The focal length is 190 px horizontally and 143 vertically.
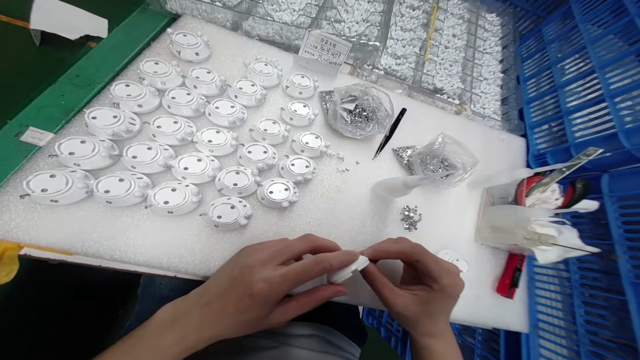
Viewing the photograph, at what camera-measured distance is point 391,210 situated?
240mm

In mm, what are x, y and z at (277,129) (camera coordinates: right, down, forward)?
(-49, -75, 222)

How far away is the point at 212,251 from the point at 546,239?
1.119 feet

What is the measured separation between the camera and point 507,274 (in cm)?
24.0

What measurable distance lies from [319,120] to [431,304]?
0.28 metres

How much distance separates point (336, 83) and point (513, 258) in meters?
0.40

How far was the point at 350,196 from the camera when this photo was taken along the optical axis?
23.4 centimetres

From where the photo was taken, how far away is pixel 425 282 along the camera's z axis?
0.482 feet

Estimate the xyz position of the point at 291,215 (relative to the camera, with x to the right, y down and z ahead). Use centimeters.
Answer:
(-3.2, 5.2, 20.8)

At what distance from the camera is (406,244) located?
0.496 feet

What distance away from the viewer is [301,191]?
0.22 m

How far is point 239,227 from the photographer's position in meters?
0.19

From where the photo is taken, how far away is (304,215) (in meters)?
0.21

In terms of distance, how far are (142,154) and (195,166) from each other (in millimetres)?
48

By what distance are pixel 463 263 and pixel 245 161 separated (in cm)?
29.2

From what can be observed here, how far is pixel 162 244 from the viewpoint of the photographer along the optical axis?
166 millimetres

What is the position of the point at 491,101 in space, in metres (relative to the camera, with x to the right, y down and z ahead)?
(0.336, -0.202, 0.408)

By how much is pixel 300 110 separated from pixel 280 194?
138 millimetres
